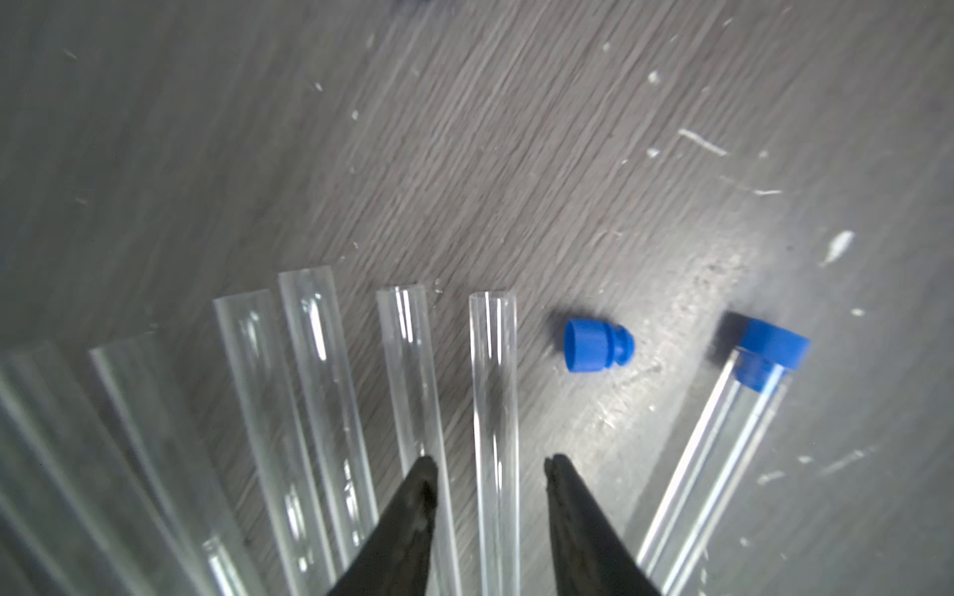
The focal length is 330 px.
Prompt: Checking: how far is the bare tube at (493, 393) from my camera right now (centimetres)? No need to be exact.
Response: ~12 cm

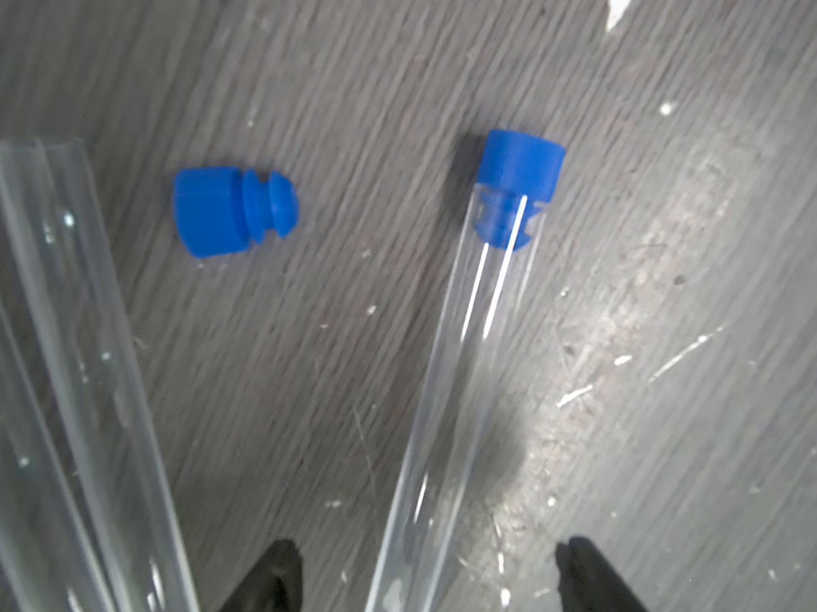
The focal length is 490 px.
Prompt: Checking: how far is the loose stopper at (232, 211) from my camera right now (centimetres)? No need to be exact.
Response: ~9 cm

